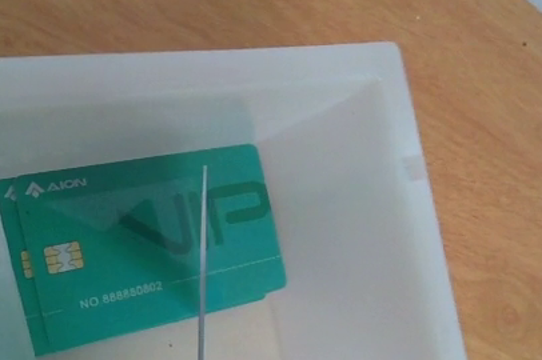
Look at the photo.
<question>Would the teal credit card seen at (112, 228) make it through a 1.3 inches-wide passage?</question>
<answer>No.</answer>
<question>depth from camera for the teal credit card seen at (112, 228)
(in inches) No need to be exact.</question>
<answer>About 7 inches.</answer>
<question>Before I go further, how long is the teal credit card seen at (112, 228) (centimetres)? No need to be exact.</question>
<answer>Approximately 9 centimetres.</answer>
